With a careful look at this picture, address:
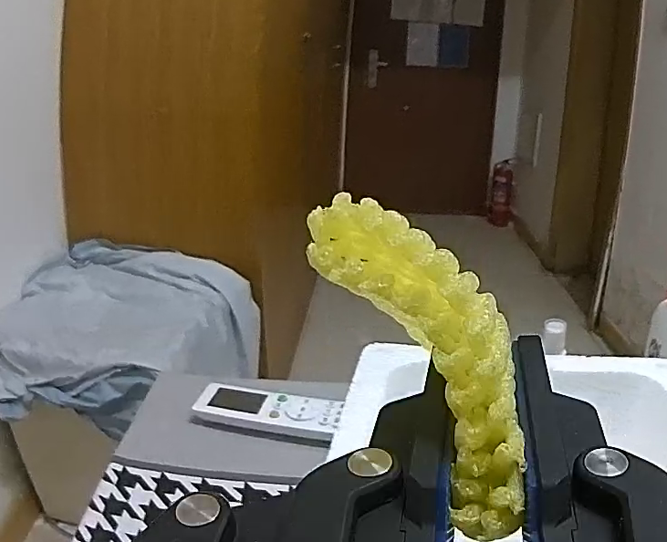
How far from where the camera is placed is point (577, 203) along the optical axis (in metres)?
2.743

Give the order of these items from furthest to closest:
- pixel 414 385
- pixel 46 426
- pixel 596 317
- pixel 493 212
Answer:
pixel 493 212 > pixel 596 317 > pixel 46 426 > pixel 414 385

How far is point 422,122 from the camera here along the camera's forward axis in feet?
12.339

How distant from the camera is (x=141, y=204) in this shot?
144.6cm

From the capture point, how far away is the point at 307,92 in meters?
2.113

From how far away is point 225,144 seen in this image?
1.367 meters

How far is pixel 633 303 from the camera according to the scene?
1876mm

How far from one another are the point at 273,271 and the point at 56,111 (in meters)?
0.781

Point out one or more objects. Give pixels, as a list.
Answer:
- yellow foam net (425, 303)

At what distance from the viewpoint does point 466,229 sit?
11.918ft

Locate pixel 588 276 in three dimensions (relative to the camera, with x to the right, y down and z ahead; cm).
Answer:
(128.5, 4.7, 265.3)

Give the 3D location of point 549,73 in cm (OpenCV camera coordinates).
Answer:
(121.6, -114.0, 291.5)

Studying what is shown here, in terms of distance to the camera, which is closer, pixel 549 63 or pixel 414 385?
pixel 414 385

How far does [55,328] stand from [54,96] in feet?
2.026

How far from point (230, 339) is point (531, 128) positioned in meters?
2.679

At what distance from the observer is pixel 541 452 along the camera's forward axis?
0.263ft

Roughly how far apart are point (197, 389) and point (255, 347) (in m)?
0.908

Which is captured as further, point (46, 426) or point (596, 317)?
point (596, 317)
